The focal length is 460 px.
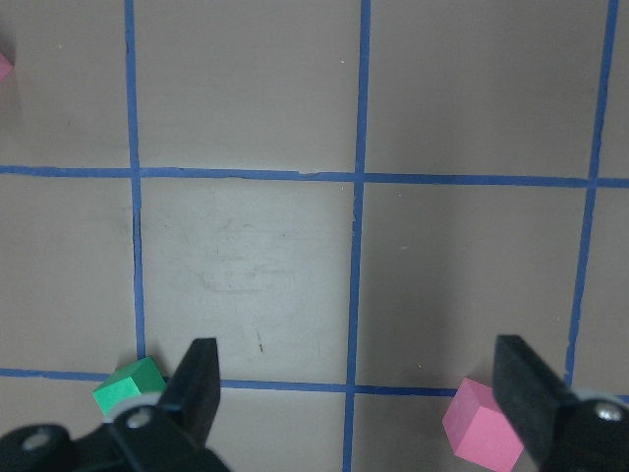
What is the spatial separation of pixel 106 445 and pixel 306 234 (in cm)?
40.2

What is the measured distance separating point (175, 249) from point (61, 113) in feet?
0.604

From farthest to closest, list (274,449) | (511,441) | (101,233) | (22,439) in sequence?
(274,449)
(101,233)
(511,441)
(22,439)

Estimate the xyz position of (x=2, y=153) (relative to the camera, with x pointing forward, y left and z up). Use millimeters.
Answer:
(491, 343, 86)

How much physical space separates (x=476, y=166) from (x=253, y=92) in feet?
0.792

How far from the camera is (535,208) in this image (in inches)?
18.88

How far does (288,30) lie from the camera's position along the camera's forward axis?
0.459 metres

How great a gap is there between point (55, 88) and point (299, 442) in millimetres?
471

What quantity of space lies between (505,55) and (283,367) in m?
0.403

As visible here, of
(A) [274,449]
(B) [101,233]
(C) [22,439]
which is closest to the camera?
(C) [22,439]

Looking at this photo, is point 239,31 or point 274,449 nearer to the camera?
point 239,31

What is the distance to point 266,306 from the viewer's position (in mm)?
508

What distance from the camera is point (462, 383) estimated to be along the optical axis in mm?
512

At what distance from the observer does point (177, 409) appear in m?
0.109

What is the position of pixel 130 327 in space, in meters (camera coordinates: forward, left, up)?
(0.519, 0.217, -0.106)

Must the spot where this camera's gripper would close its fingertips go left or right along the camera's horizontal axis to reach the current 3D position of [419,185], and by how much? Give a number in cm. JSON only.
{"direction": "right", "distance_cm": 8.9}

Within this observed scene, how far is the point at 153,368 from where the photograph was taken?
0.517 meters

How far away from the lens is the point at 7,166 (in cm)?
49.3

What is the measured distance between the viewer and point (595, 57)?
17.84 inches

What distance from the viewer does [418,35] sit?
456 mm

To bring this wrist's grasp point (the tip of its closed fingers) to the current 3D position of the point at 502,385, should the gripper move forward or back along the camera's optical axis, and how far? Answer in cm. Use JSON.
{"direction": "back", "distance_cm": 2.2}

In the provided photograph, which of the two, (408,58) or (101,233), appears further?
(101,233)

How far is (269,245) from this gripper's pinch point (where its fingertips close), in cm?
34.5

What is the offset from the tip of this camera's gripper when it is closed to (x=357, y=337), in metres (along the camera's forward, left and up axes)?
(0.351, -0.027, -0.076)

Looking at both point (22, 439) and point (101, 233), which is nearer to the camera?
point (22, 439)

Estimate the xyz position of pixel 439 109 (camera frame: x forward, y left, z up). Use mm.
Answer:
(467, -119, 126)

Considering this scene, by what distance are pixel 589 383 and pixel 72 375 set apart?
58.7 cm
